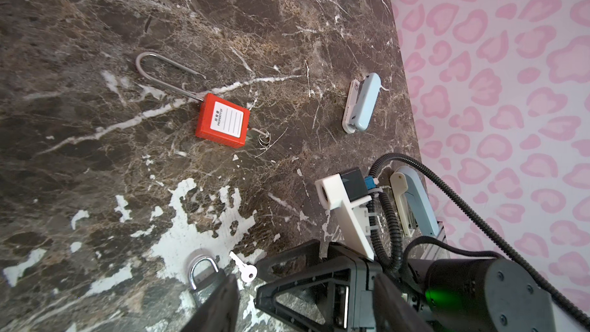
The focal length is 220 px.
The left/right gap between the gripper fingers and the loose silver key at (245,268) measures 0.060 m to the left.
Using the gripper's own axes, the move from the fingertips to the red padlock at (223,122) is 0.077 m to the left, 0.022 m up and 0.151 m forward.
The forward distance from the fingertips along the approach axis to the loose silver key at (245,268) is 0.102 m.
